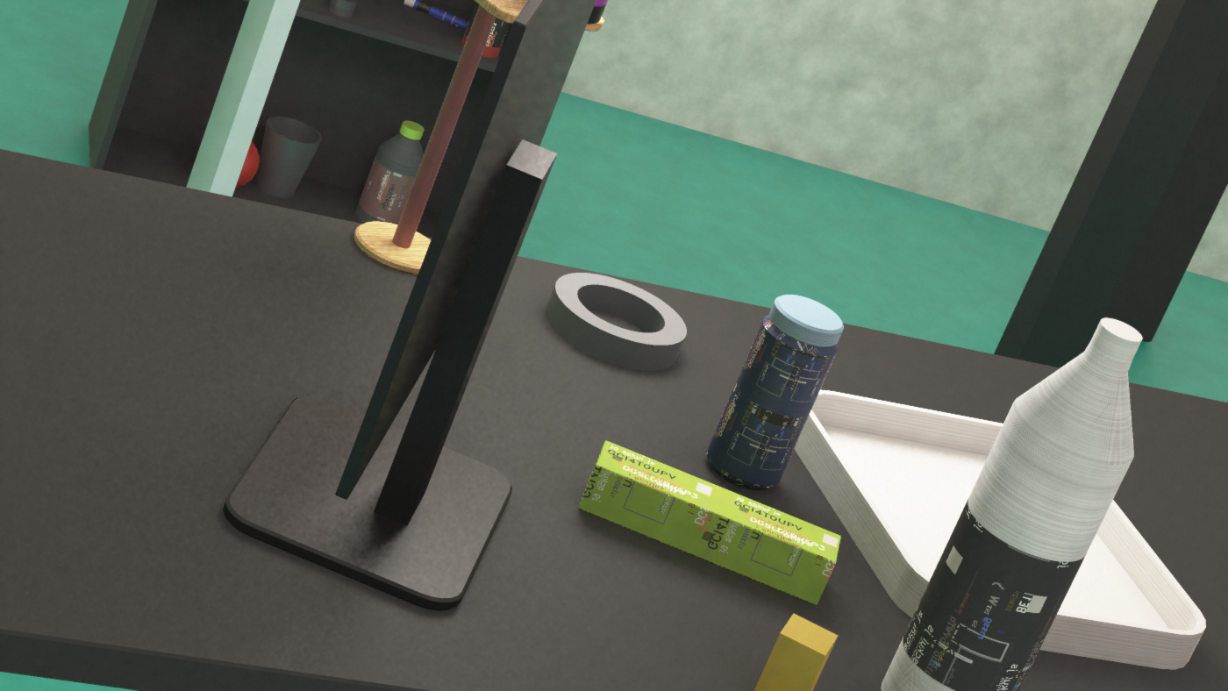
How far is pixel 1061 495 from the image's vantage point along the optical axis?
2141mm

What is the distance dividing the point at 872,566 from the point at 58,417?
0.63 meters

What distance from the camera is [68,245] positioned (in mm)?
2413

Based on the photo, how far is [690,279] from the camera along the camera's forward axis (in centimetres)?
460.5

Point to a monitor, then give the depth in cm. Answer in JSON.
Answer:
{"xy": [424, 487], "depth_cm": 221.3}

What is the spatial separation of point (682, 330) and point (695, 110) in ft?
8.37

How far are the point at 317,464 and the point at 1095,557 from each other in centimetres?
69.0

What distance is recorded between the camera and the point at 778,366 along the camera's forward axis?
2.42 meters

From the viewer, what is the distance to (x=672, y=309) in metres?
2.66

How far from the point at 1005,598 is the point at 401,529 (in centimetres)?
41.0

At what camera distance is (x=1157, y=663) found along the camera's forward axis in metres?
2.44

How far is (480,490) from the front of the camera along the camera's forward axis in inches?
89.76

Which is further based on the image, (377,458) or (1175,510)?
(1175,510)

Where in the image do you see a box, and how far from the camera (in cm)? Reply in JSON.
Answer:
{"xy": [710, 523], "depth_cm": 232.1}

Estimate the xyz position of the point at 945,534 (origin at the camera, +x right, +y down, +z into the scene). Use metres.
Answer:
(0.257, 0.147, 2.513)

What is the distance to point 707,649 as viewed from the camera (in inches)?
87.24

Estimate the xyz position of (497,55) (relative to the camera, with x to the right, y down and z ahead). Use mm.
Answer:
(-152, -378, 4214)

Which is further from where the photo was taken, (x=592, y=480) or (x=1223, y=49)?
(x=1223, y=49)

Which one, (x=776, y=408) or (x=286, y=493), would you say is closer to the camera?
(x=286, y=493)
